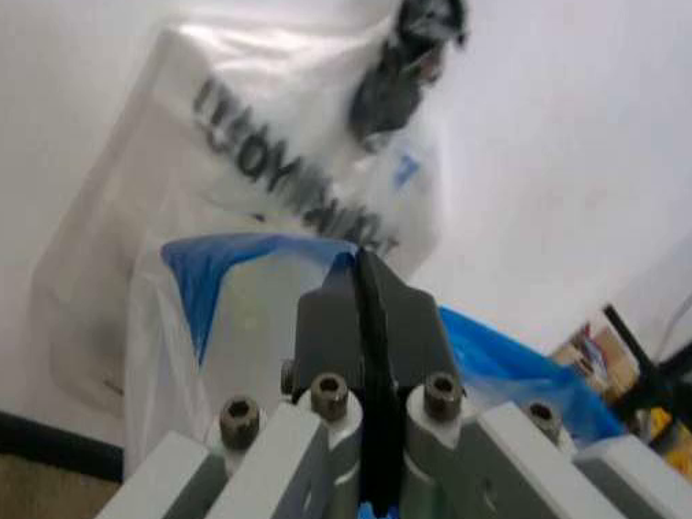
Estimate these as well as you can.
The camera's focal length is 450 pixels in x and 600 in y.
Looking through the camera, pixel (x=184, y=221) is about 38 centimetres away.
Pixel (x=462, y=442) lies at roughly 8 centimetres from the camera.
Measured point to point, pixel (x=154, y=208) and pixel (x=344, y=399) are 34 centimetres apart.
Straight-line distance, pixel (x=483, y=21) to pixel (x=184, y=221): 30 centimetres.
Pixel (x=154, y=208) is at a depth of 38 centimetres.
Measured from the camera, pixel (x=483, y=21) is 41 centimetres away.
